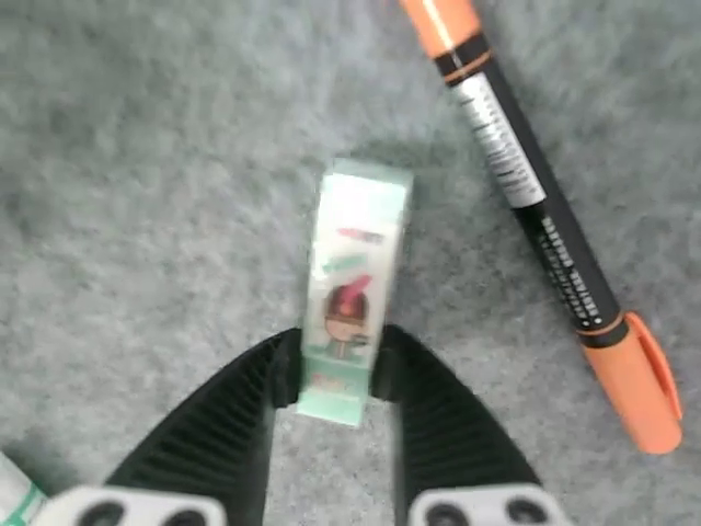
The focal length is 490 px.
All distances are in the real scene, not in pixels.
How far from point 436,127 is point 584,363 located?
73mm

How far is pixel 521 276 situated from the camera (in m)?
0.119

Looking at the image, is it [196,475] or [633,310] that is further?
[633,310]

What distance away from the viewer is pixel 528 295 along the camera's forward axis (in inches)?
4.75

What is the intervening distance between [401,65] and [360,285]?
0.149ft

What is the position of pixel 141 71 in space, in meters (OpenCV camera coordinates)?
(-0.044, -0.039, 0.100)

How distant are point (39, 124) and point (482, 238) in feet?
0.326

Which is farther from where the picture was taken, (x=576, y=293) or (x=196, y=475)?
(x=576, y=293)

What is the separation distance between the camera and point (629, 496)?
148 mm

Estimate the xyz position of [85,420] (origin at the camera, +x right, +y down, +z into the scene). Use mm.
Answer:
(-76, 43, 136)

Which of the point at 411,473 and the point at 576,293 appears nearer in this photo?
the point at 411,473

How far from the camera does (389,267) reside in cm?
9.9

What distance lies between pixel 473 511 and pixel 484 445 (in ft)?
0.058

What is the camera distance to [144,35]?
0.098m

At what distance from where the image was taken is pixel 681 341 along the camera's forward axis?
126 millimetres

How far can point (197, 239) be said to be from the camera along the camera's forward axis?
11.5 centimetres

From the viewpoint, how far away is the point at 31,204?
0.366 ft

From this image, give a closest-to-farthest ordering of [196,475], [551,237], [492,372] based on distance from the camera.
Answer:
[196,475] < [551,237] < [492,372]

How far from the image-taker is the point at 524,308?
0.122 m

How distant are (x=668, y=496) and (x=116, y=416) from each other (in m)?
0.162

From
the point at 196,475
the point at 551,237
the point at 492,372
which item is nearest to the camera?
the point at 196,475

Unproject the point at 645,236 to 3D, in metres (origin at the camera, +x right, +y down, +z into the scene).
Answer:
(0.066, -0.006, 0.114)

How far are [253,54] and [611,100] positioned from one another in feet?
0.243
